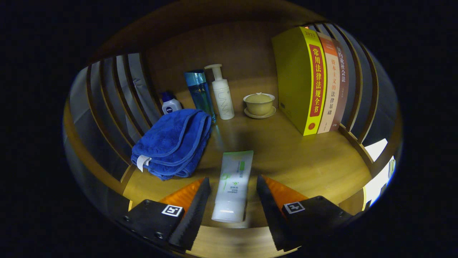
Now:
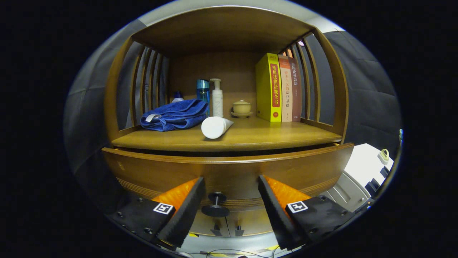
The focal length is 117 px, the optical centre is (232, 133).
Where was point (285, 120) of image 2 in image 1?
[322, 131]
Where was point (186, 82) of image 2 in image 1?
[172, 74]
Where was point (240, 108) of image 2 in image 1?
[257, 109]
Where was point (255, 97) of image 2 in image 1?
[275, 84]
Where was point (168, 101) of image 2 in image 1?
[158, 105]
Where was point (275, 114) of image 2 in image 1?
[312, 125]
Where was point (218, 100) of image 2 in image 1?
[223, 97]
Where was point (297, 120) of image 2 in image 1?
[336, 128]
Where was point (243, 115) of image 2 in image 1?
[262, 117]
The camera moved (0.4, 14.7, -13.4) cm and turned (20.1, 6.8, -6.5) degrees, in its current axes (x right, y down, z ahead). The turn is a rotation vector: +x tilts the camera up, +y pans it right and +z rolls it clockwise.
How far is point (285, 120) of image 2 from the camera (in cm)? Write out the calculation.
Match in image 1: (322, 131)
Lens distortion: too large to triangulate
Depth ≈ 35.9 cm
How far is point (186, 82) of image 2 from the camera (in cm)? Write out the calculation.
Match in image 1: (172, 74)
Lens distortion: too large to triangulate
Depth ≈ 46.2 cm
